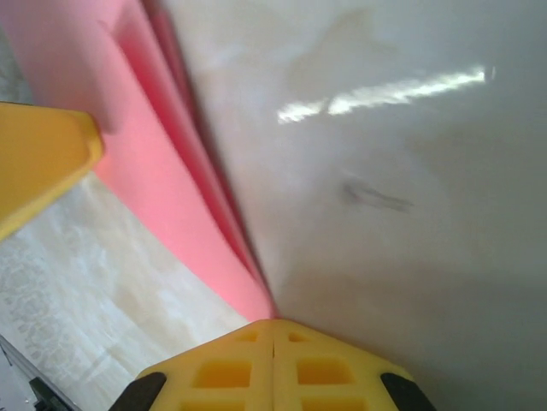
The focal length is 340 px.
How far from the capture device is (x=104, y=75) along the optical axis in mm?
98

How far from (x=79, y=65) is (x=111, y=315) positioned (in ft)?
0.399

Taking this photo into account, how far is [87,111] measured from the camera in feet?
0.366

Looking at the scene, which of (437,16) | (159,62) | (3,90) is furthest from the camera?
(3,90)

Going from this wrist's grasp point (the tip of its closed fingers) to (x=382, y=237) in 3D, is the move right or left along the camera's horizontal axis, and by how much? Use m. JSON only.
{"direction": "right", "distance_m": 0.020}

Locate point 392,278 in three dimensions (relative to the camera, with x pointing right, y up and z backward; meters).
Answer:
(0.023, -0.013, -0.065)

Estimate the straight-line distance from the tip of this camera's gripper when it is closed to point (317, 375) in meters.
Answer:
0.024

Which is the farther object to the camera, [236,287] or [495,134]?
[236,287]

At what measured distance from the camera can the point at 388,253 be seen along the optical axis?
2.49 inches

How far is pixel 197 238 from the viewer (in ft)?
0.323

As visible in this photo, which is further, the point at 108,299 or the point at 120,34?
the point at 108,299

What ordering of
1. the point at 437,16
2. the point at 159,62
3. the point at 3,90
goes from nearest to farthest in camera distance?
1. the point at 437,16
2. the point at 159,62
3. the point at 3,90

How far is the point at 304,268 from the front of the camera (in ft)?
0.254

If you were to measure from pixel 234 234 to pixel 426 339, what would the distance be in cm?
4.9

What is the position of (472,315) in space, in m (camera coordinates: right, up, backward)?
(0.034, -0.018, -0.058)

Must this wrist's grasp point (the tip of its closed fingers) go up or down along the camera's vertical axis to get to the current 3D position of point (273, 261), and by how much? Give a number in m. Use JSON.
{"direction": "up", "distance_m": 0.022}

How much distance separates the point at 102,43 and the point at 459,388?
0.120m

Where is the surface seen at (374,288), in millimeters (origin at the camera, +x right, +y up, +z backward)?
(20, -16, -68)

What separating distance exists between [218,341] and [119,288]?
94mm

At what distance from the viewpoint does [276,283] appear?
0.085 metres

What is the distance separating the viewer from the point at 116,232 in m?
0.132

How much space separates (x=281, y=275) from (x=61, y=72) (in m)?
0.102

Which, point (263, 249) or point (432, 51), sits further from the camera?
point (263, 249)

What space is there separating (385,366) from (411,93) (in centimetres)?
5.1

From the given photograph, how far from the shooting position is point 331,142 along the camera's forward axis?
62 mm

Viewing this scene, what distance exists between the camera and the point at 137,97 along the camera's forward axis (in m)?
0.092

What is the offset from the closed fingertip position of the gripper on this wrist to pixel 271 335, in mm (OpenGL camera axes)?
(-1, 6, 14)
